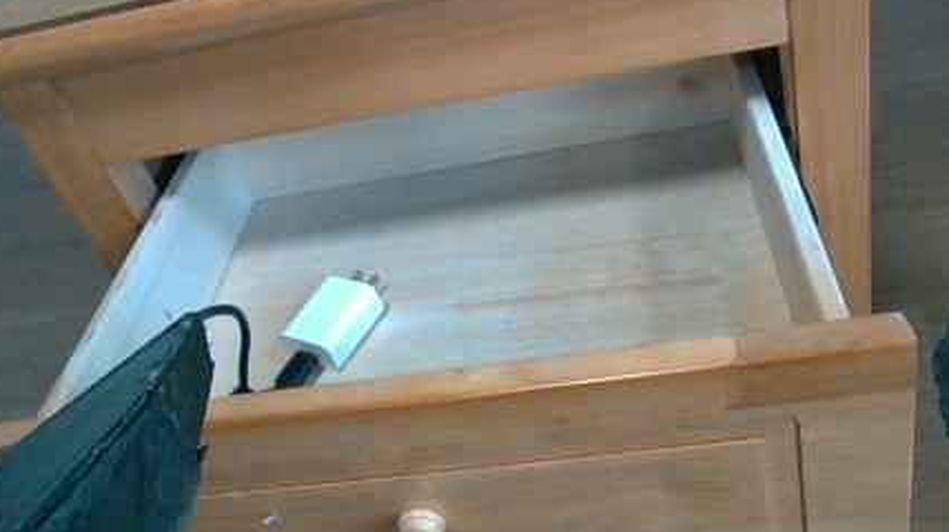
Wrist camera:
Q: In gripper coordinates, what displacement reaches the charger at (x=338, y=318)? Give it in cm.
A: 8.7 centimeters left, then 25.3 centimeters down, then 28.7 centimeters forward
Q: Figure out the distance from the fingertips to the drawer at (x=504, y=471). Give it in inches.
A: 9.4 inches
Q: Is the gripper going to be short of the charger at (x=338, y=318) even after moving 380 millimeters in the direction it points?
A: No
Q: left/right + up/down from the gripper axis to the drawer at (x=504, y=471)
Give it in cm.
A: 0.1 centimeters left, then 19.4 centimeters down
